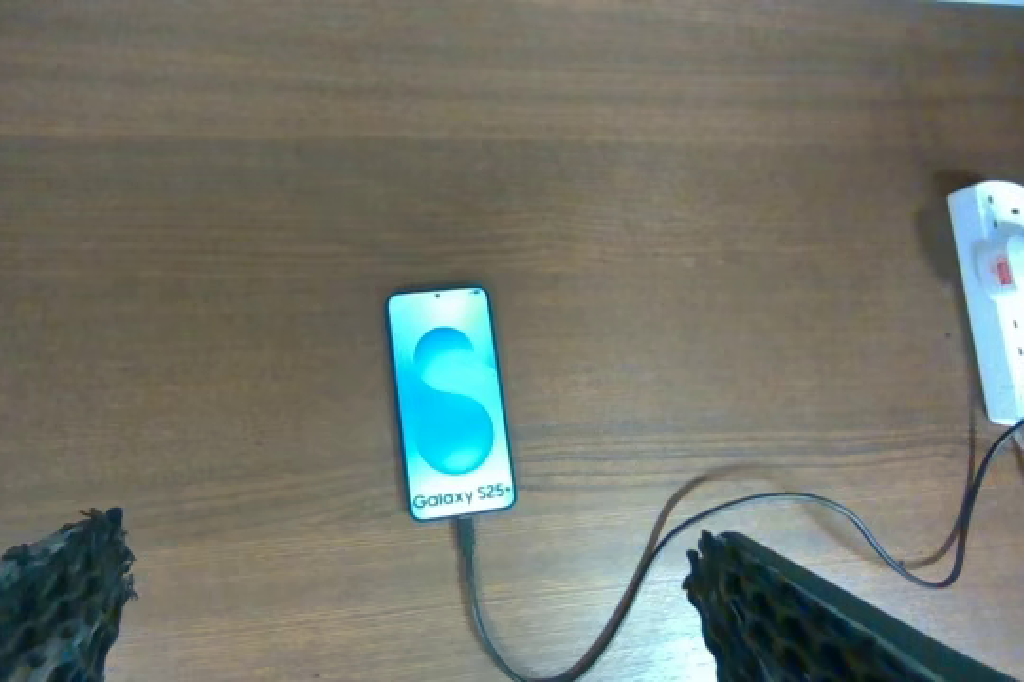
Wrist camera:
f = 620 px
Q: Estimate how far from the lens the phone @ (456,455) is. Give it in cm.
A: approx. 42.7cm
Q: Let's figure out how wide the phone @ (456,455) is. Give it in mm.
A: approx. 73mm
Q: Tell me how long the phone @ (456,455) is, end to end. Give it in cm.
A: approx. 15.7cm
